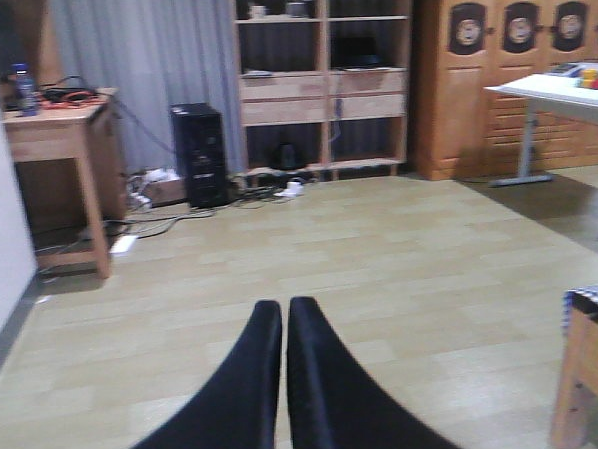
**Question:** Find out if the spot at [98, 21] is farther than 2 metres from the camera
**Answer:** yep

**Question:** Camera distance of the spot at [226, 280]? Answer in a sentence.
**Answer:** The estimated depth of the spot at [226, 280] from the camera is 2.17 metres.

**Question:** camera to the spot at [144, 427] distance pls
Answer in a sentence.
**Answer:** The distance from the camera to the spot at [144, 427] is 1.37 metres.

